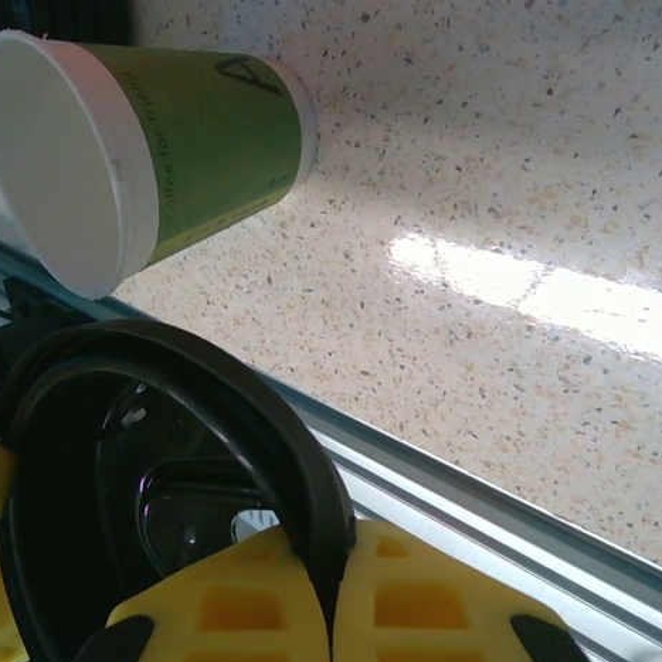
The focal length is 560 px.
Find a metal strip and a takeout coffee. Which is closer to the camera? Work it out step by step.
Metal strip: at (505, 525), depth ≈ 26.4 cm
Takeout coffee: at (172, 135), depth ≈ 17.9 cm
Compare the depths: 17.9 < 26.4
Closer: takeout coffee
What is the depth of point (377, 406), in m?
0.289
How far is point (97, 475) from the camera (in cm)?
13.3
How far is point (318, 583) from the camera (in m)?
0.072
